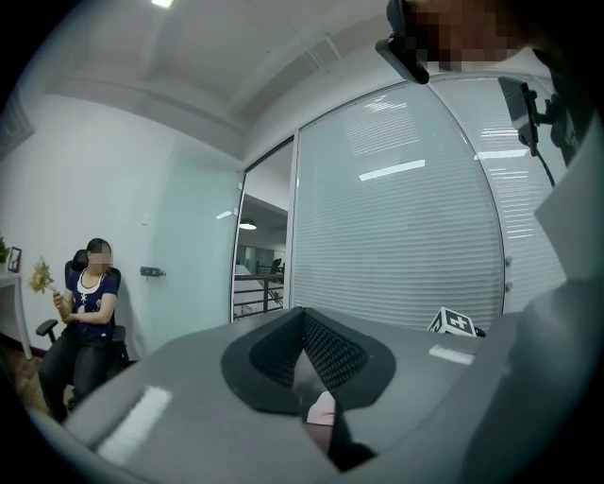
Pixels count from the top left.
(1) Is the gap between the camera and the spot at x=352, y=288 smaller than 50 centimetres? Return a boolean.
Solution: false
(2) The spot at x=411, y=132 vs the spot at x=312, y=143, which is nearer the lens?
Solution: the spot at x=411, y=132
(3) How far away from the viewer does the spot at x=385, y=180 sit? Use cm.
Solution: 65.7 centimetres
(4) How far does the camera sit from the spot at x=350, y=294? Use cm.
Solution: 68.2 centimetres
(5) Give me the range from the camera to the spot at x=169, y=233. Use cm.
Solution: 110.6 centimetres
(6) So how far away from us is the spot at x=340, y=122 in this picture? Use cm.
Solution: 89.4 centimetres
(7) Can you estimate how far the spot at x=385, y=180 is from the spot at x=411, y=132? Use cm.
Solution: 35.2 centimetres
